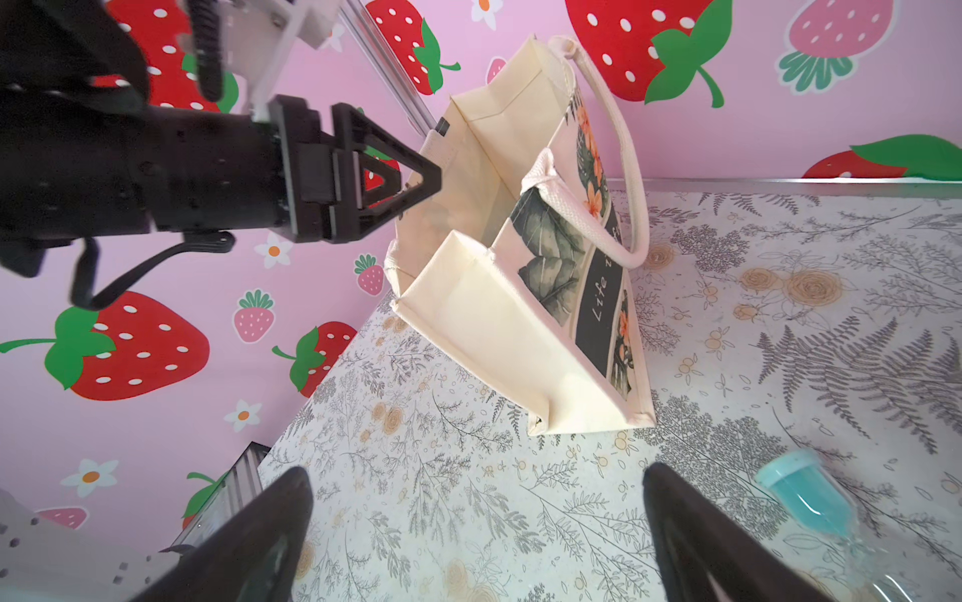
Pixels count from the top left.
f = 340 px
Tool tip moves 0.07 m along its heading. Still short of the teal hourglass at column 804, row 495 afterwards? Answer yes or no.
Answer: Yes
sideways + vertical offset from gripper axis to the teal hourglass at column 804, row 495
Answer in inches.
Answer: 8.9 in right / 5.1 in down
